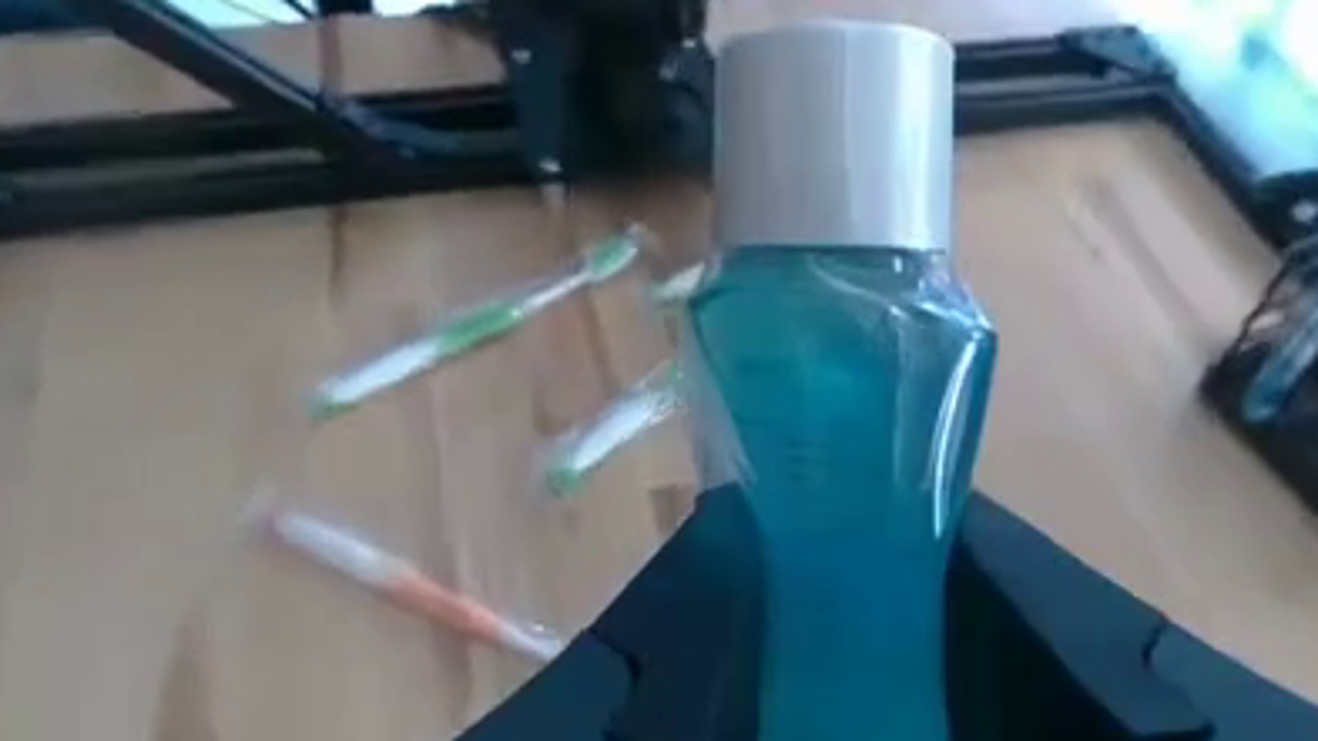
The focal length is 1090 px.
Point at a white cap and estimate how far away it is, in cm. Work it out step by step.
Location: (833, 88)
Opposite edges: (716, 135), (950, 135)
Span in the image = 950 − 716 = 234 px
Actual span ≈ 2.2 cm
Depth = focal length × actual span / span in the image = 1090 × 2.2 / 234 = 10.2 cm
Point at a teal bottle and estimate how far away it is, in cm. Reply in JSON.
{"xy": [840, 336], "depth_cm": 9.5}
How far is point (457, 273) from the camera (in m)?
0.582
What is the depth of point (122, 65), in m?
0.660
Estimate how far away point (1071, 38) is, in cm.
76.9
